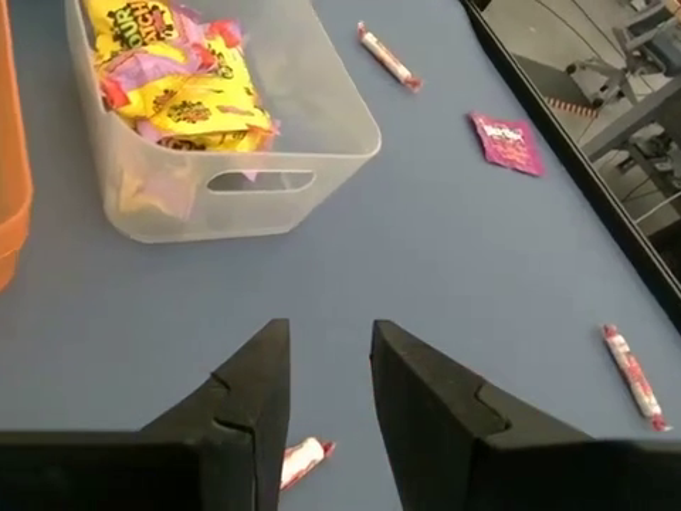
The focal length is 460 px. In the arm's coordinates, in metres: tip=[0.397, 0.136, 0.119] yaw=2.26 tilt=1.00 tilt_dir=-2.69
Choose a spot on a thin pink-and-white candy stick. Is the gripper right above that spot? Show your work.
Thin pink-and-white candy stick: at (369, 41)
Going straight down, the gripper lands at: (215, 445)
Error right in the picture ≈ 0.117 m
Error up in the picture ≈ 0.392 m
Picture right, in the arm's axes = (cos(yaw), sin(yaw)) = (cos(2.26), sin(2.26)) = (-0.636, 0.772)
Picture up, in the arm's axes = (-sin(yaw), cos(yaw)) = (-0.772, -0.636)
Move = error right * picture right + error up * picture up = 0.117 * (-0.636, 0.772) + 0.392 * (-0.772, -0.636) = (-0.377, -0.159) m
Goal = tip + move = (0.397, 0.136) + (-0.377, -0.159) = (0.020, -0.023) m
Length of the move = sqrt((-0.377)^2 + (-0.159)^2) = 0.409 m
Lined up (within 0.02 m)? 0.409 >= 0.02, so no
